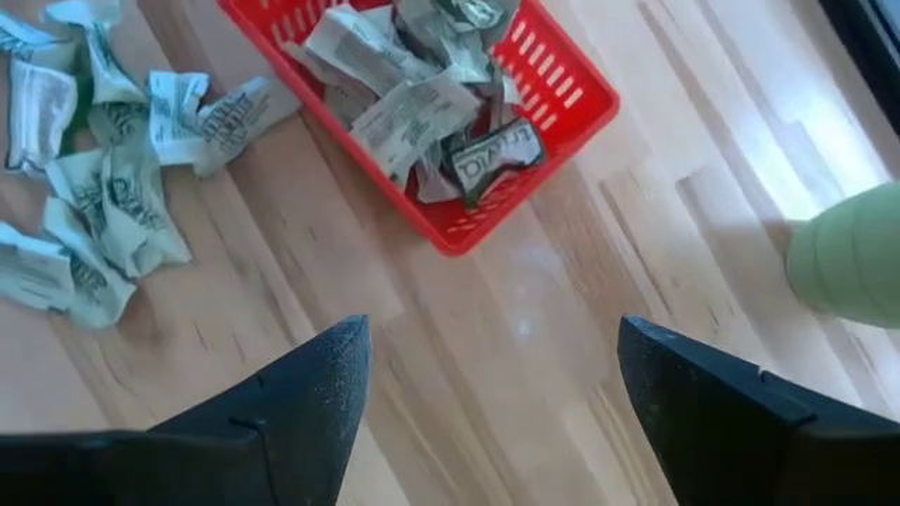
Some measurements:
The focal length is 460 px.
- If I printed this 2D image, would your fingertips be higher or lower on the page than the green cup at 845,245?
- lower
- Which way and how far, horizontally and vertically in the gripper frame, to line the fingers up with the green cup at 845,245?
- right 19.9 centimetres; down 2.5 centimetres
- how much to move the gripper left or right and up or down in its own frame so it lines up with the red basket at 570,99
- right 4.6 centimetres; up 4.8 centimetres
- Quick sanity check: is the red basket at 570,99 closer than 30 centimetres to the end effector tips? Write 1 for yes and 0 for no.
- 1
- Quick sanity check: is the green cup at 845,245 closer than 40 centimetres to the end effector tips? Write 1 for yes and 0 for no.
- 1
